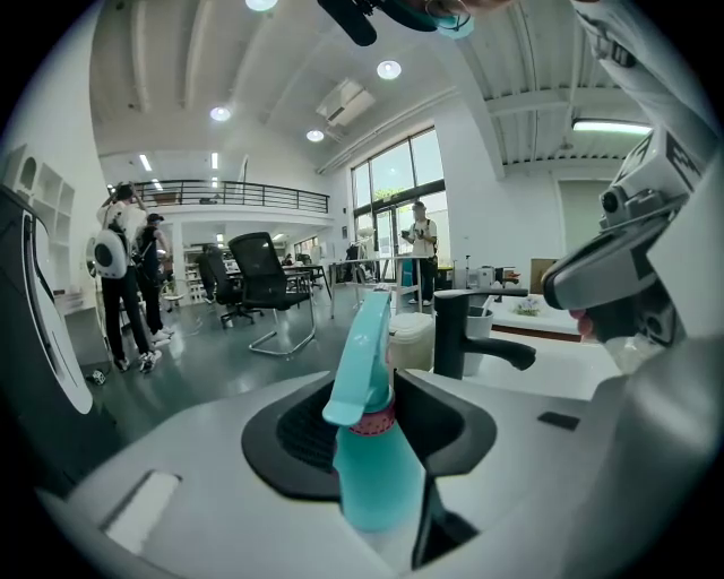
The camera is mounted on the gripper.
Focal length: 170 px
what is distance of the pink collar at [373, 422] to the camera
=> approximately 0.08 meters
farther from camera: the spot at [263, 302] or the spot at [497, 187]?
=> the spot at [497, 187]
Could you check if the spot at [397, 147] is closer to the camera than 2 meters? Reply YES or NO.
=> NO
Check whether the distance from the camera to the spot at [434, 201] exceeds 1.6 meters. Reply YES or NO.
=> YES
The spot at [487, 224] is how far from the camera?
=> approximately 2.90 meters
From the viewpoint of this shot, is the spot at [361, 184] under 3 meters away? Reply YES or NO.
=> NO
